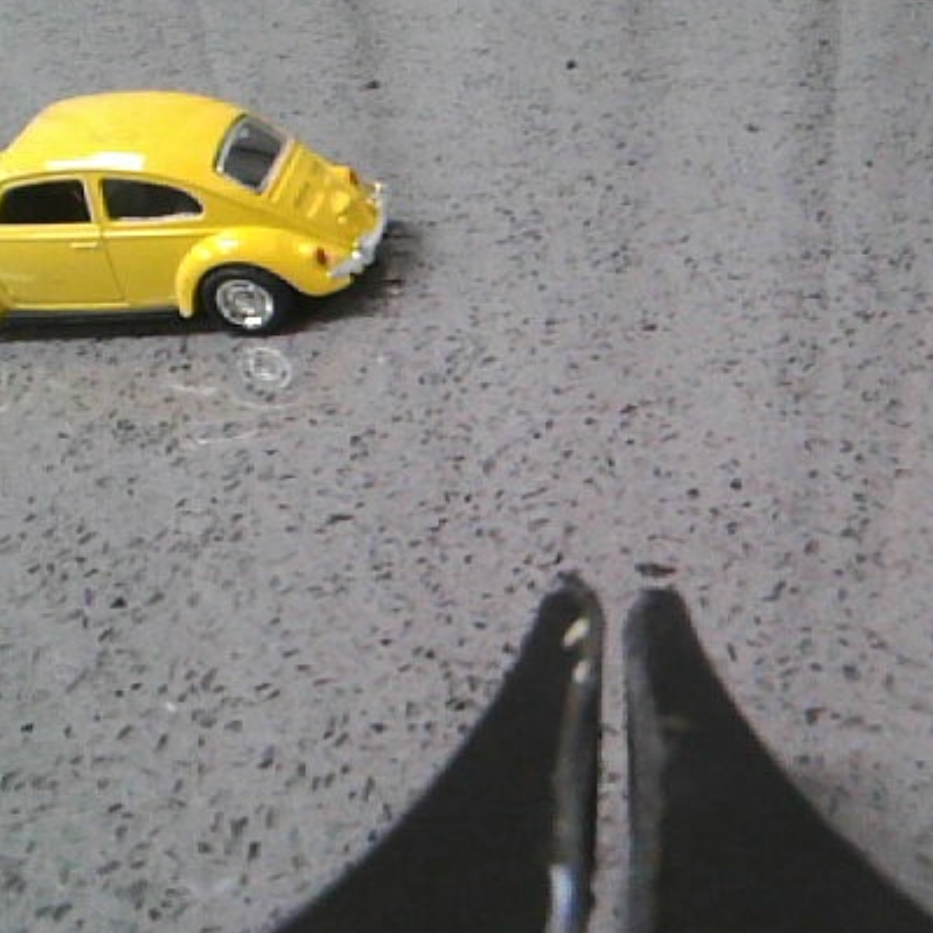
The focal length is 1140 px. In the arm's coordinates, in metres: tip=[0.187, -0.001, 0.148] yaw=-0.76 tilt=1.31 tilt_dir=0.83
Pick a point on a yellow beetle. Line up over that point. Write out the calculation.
Yellow beetle: at (120, 213)
Spot straight below the gripper: (653, 888)
Gap right in the picture ≈ -0.096 m
Gap up in the picture ≈ 0.130 m
Picture right, in the arm's axes = (cos(yaw), sin(yaw)) = (cos(-0.76), sin(-0.76)) = (0.725, -0.689)
Picture up, in the arm's axes = (-sin(yaw), cos(yaw)) = (0.689, 0.725)
Move = gap right × picture right + gap up × picture up = -0.096 × (0.725, -0.689) + 0.130 × (0.689, 0.725) = (0.020, 0.160) m
New position = tip + move = (0.187, -0.001) + (0.020, 0.160) = (0.207, 0.159) m
Distance to move = √(0.020² + 0.160²) = 0.161 m
Lined up already (within 0.02 m)? 0.161 ≥ 0.02, so no
